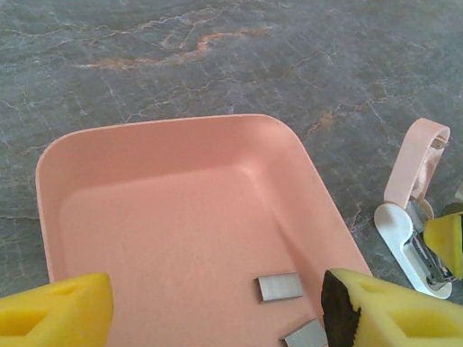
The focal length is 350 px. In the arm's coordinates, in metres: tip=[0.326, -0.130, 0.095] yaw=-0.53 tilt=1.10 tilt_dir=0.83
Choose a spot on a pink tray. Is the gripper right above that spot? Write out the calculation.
Pink tray: at (190, 209)
Where the gripper would land: (149, 334)
Error right in the picture ~ 0.016 m
Error up in the picture ~ 0.064 m
Picture right, in the arm's axes = (cos(yaw), sin(yaw)) = (cos(-0.53), sin(-0.53)) = (0.863, -0.506)
Picture up, in the arm's axes = (-sin(yaw), cos(yaw)) = (0.506, 0.863)
Move = error right * picture right + error up * picture up = 0.016 * (0.863, -0.506) + 0.064 * (0.506, 0.863) = (0.046, 0.047) m
Goal = tip + move = (0.326, -0.130) + (0.046, 0.047) = (0.372, -0.083) m
Length of the move = sqrt(0.046**2 + 0.047**2) = 0.066 m
Lined up (within 0.02 m)? 0.066 >= 0.02, so no
